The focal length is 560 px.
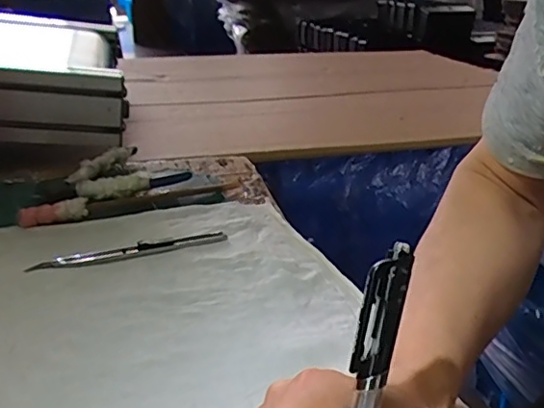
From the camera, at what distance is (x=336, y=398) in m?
0.21

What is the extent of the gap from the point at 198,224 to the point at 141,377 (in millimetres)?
187

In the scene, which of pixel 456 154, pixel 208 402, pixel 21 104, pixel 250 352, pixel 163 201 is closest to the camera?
pixel 208 402

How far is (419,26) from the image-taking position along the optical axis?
263.6 cm

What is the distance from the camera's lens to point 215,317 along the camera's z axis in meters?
0.37

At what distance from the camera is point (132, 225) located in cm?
48.1

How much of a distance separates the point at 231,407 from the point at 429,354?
10.8 centimetres

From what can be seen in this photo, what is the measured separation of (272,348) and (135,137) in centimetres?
46.1

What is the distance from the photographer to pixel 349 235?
0.74 m

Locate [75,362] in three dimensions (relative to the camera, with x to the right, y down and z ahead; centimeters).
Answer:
(-11.5, 9.2, 32.7)

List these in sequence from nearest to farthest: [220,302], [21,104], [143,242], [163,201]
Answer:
[220,302] → [143,242] → [163,201] → [21,104]

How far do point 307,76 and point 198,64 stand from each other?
24.9 cm

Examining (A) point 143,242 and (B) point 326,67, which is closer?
(A) point 143,242

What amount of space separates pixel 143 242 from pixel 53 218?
0.09 meters

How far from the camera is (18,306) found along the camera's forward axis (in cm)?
36.8

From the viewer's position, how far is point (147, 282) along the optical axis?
1.314ft

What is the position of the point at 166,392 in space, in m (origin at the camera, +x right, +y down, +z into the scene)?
(-0.058, 0.104, 0.308)

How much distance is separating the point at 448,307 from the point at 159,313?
18.5 cm

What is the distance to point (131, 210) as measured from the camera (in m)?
0.50

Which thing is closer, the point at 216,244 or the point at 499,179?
the point at 499,179

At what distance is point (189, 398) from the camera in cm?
30.4

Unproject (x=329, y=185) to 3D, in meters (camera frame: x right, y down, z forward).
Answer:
(0.074, -0.024, 0.718)

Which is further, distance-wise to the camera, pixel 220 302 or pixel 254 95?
pixel 254 95
